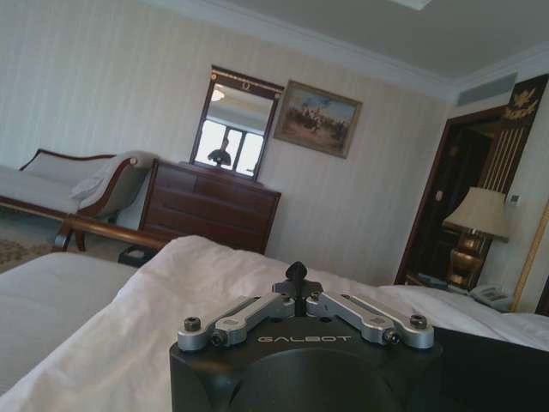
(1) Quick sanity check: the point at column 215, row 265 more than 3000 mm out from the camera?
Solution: No.
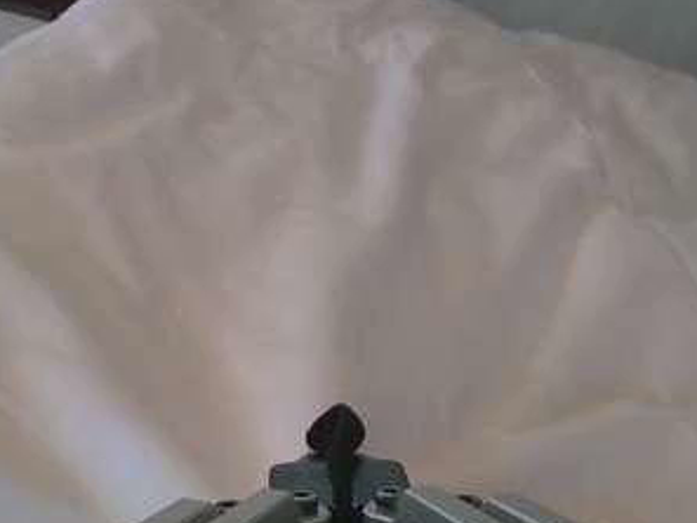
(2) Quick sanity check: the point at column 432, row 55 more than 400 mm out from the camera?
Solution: Yes.
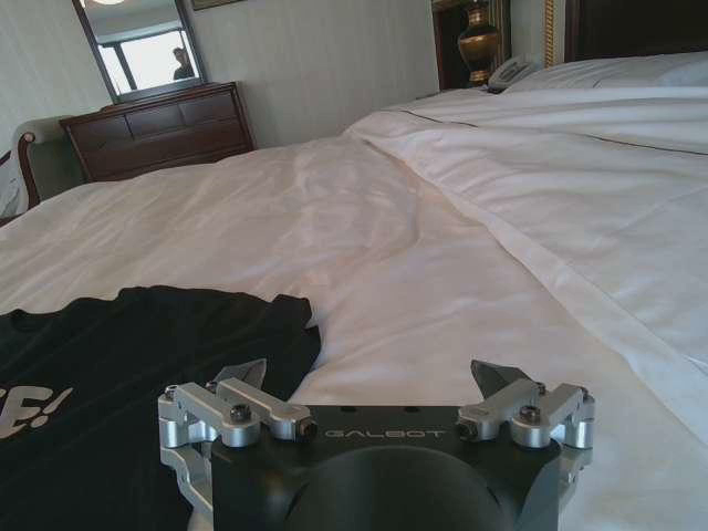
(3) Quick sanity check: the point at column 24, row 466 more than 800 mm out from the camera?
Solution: No.
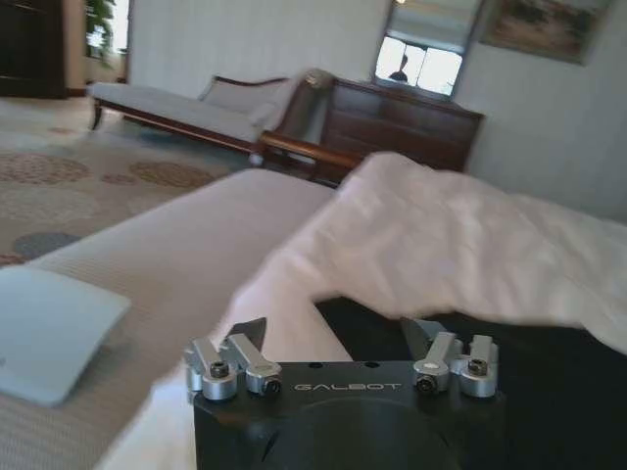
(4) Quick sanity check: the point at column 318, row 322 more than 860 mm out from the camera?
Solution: No.
